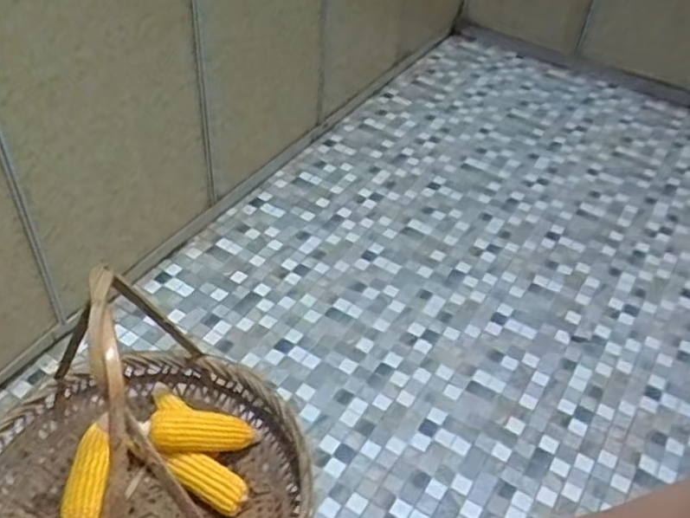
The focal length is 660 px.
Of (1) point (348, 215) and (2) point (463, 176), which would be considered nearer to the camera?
(1) point (348, 215)

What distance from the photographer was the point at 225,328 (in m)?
1.219

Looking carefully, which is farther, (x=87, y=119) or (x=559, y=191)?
(x=559, y=191)

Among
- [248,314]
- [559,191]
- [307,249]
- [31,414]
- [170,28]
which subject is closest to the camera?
[31,414]

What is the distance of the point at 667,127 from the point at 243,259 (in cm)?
121.7

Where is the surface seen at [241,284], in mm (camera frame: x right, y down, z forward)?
(-202, 50, 1289)

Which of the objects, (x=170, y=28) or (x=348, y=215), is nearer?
(x=170, y=28)

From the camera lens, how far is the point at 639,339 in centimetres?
124.6

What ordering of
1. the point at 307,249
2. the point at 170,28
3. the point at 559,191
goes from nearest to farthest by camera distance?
the point at 170,28, the point at 307,249, the point at 559,191

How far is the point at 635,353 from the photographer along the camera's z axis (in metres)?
1.227

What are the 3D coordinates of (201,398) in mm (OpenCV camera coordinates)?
(-227, 220, 1047)

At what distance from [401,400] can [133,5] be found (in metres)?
0.751

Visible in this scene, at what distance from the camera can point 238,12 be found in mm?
1214

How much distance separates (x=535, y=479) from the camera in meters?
1.031

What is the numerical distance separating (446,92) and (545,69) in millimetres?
376

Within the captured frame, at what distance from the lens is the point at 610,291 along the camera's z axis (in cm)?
133.6

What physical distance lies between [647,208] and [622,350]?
0.457 m

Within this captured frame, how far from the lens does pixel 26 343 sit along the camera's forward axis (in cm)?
107.8

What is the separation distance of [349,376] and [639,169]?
97.6 centimetres

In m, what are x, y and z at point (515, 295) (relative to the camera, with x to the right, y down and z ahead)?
(0.338, 0.073, 1.313)

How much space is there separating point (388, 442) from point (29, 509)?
20.83 inches

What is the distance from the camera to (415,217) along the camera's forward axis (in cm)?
146.3

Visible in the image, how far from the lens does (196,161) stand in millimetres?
1281
